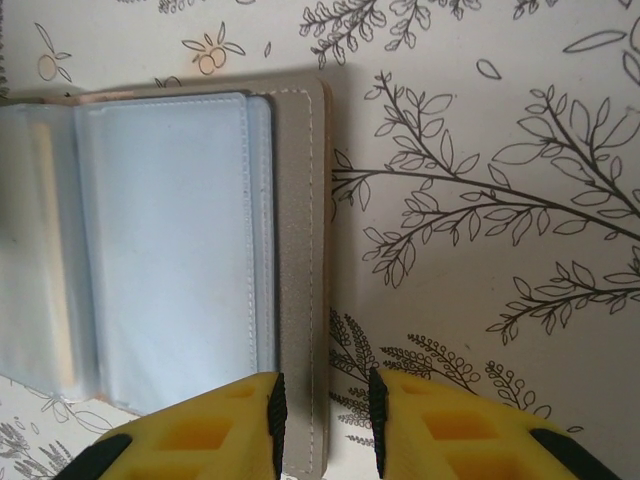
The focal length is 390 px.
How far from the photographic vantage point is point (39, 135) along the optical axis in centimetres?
11.5

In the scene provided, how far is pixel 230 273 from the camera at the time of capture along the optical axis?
104 mm

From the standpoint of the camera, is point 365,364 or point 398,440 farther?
point 365,364

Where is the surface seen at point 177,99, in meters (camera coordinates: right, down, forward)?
(-0.038, -0.036, 0.101)

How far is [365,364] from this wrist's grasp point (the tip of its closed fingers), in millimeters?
12

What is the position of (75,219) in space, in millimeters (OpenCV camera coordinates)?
(-77, -6, 121)

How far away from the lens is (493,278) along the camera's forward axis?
0.276 feet

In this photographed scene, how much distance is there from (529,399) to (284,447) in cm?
6.5

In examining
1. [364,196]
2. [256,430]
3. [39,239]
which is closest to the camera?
[256,430]

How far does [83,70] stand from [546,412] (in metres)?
0.156

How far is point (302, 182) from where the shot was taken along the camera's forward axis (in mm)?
92

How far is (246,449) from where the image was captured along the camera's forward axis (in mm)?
61

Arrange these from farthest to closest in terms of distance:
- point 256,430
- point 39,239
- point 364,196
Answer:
point 39,239 > point 364,196 > point 256,430

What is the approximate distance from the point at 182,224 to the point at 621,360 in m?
0.106

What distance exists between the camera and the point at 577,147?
0.074 meters

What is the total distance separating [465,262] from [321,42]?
0.060 metres

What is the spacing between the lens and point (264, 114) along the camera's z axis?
9.1 cm

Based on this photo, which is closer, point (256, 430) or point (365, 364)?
point (256, 430)

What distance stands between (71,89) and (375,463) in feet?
0.471

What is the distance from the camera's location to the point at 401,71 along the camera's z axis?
8.4 cm

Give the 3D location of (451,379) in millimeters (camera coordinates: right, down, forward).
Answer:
(30, 33, 91)

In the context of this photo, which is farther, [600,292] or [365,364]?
[365,364]

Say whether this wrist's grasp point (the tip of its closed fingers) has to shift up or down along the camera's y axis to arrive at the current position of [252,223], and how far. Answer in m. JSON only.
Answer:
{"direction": "up", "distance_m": 0.040}

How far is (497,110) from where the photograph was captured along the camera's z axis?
7.8cm

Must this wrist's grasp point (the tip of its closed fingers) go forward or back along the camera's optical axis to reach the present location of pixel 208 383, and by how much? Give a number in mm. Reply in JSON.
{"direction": "forward", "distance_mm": 19}

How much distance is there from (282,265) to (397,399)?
4.2cm

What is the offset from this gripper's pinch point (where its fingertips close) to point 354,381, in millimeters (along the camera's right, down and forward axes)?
(7, 1, 8)
